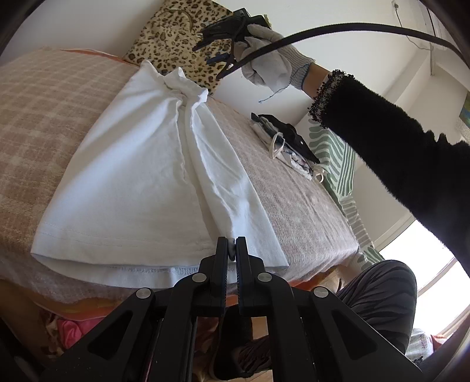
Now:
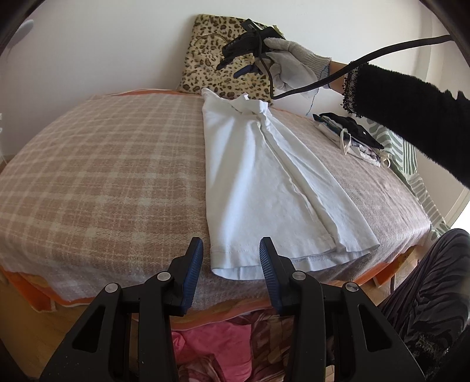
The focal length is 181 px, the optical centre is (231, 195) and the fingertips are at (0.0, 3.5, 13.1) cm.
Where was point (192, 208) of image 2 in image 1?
[50, 175]
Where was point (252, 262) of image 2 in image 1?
[83, 257]
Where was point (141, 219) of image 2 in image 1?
[4, 179]
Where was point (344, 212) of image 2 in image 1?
[247, 214]
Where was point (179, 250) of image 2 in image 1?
[20, 223]
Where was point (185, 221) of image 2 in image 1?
[36, 189]
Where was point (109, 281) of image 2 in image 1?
out of view
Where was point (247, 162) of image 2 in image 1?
[138, 136]
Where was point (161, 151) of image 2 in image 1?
[59, 110]
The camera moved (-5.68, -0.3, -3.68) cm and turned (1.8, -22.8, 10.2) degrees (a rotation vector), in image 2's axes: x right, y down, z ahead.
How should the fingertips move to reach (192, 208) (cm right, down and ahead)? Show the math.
Match in image 1: (50, 175)
Lens distortion: too large to triangulate
Depth ≈ 16.5 cm
Right of the camera = (x - centre x) * depth / focal length = (192 - 231) * 16.5 / 181 = -3.6 cm
Down from the camera = (y - centre y) * depth / focal length = (208 - 195) * 16.5 / 181 = 1.2 cm
Offset = (right, down, depth) - fingertips = (-3.6, 1.2, 16.5) - (0.0, 3.5, 13.1) = (-3.6, -2.3, 3.4) cm
Would the fingertips close on that exact spot? no
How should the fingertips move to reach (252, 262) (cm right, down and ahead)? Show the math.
Match in image 1: (83, 257)
Lens distortion: too large to triangulate
Depth ≈ 13.1 cm
Right of the camera ≈ 1.6 cm
Down from the camera ≈ 5.1 cm
Offset = (right, down, depth) - fingertips = (1.6, 5.1, 13.1) - (0.0, 3.5, 13.1) = (1.6, 1.6, 0.0) cm
Would the fingertips close on that exact spot? maybe
